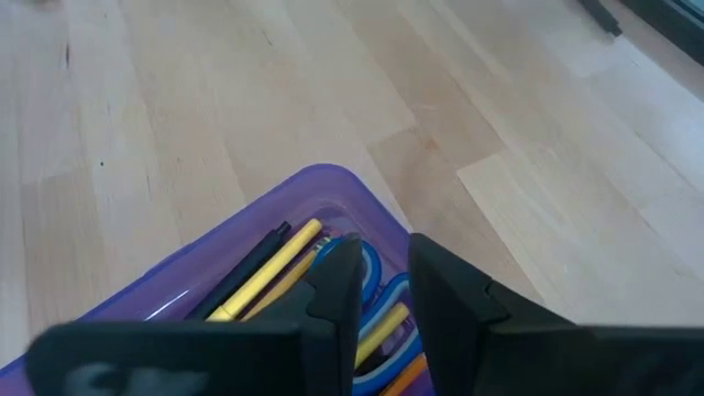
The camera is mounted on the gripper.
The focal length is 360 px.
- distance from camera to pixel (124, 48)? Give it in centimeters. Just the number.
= 31.3
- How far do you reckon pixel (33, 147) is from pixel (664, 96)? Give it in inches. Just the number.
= 19.4
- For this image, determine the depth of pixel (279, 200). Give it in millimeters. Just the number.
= 238
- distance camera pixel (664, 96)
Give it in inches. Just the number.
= 11.3
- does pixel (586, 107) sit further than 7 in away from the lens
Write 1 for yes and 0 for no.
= 1
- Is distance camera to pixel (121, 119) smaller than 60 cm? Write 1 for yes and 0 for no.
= 1
